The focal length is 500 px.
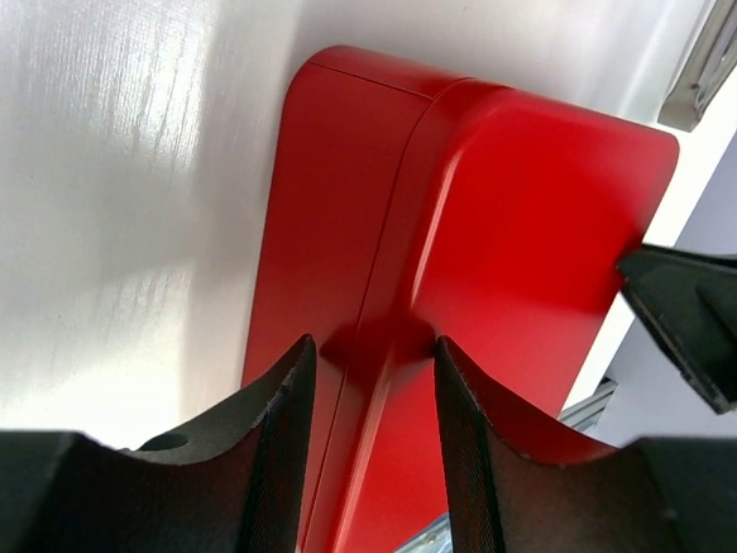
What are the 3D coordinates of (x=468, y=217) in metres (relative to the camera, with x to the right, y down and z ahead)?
(0.026, -0.016, 0.130)

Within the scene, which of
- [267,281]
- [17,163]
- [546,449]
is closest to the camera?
[546,449]

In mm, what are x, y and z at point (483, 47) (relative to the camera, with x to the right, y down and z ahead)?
(47, -93, 202)

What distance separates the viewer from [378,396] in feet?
0.453

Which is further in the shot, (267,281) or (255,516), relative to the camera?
(267,281)

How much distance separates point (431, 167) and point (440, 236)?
0.017 metres

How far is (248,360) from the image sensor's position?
0.187 metres

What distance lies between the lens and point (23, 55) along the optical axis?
0.351 feet

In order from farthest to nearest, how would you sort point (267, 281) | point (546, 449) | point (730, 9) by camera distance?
point (730, 9), point (267, 281), point (546, 449)

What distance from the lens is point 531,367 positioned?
211mm

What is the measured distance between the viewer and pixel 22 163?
0.115 meters

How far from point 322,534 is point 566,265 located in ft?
0.427

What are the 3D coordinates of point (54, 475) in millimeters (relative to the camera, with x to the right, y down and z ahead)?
(-21, 14, 34)

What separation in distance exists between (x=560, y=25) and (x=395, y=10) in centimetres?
10.8

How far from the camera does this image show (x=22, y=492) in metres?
0.033

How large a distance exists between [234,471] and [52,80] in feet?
0.325

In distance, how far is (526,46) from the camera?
22.0 centimetres

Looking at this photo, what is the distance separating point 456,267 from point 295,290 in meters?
0.053

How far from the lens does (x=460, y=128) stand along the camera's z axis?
115 millimetres

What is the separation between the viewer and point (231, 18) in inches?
5.19

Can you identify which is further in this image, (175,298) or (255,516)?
(175,298)

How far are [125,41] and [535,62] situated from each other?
0.592 feet

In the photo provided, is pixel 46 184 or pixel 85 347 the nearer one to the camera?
pixel 46 184
